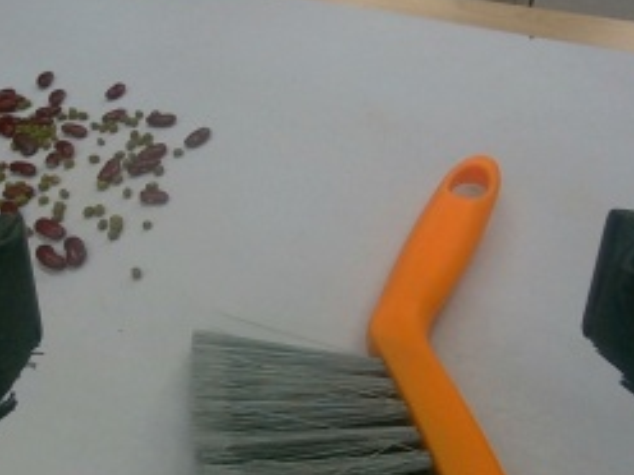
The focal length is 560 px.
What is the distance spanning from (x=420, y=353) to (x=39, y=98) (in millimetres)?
276

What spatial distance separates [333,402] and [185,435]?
4.7 centimetres

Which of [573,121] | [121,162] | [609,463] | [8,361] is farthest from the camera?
[573,121]

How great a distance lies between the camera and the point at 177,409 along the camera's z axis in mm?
174

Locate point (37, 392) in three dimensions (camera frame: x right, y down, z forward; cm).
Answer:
(-9.3, 5.2, 17.8)

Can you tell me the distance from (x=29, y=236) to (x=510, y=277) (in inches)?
7.81

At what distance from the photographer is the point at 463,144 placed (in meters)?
0.28

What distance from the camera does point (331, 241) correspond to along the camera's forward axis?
0.759 feet

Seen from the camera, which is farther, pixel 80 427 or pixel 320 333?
pixel 320 333

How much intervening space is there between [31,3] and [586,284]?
0.45m

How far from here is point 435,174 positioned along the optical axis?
26.4 centimetres

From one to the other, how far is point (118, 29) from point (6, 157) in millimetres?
160

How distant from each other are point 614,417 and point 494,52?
0.25 m

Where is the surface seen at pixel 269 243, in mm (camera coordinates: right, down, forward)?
(-20, 3, 230)

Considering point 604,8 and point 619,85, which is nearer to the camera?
point 619,85

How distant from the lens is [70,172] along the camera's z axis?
0.873ft

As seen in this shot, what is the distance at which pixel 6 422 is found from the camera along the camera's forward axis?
0.556 feet

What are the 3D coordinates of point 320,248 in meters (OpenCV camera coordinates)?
(0.001, 0.005, 0.228)

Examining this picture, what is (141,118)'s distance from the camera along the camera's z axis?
0.992ft

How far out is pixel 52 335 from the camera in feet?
0.64

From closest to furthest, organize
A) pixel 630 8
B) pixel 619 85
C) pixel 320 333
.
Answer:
pixel 320 333, pixel 619 85, pixel 630 8

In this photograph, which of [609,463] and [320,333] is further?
[320,333]

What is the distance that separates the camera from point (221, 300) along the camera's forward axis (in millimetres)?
208
